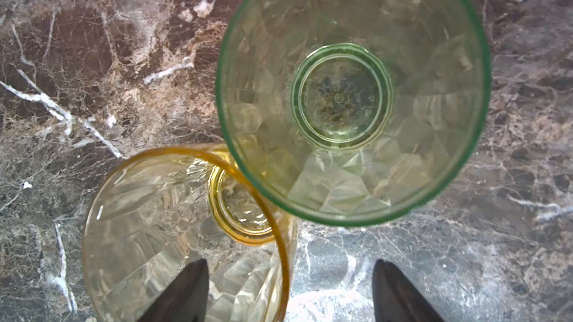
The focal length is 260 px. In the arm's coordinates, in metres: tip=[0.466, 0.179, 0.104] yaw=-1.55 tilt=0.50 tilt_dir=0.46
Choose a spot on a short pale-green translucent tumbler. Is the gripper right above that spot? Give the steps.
Short pale-green translucent tumbler: pixel (355, 76)
Going straight down, the gripper lands at: (285, 276)
Gap right in the picture ≈ 0.027 m
Gap up in the picture ≈ 0.079 m
Picture right, in the arm's axes = (cos(yaw), sin(yaw)) = (cos(-1.55), sin(-1.55)) = (0.021, -1.000)
Picture up, in the arm's axes = (-sin(yaw), cos(yaw)) = (1.000, 0.021)
Move = gap right × picture right + gap up × picture up = 0.027 × (0.021, -1.000) + 0.079 × (1.000, 0.021) = (0.080, -0.025) m
Target = tip + move = (0.466, 0.179) + (0.080, -0.025) = (0.546, 0.154) m
Distance to move = √(0.080² + (-0.025)²) = 0.084 m
Lined up (within 0.02 m)? 0.084 ≥ 0.02, so no
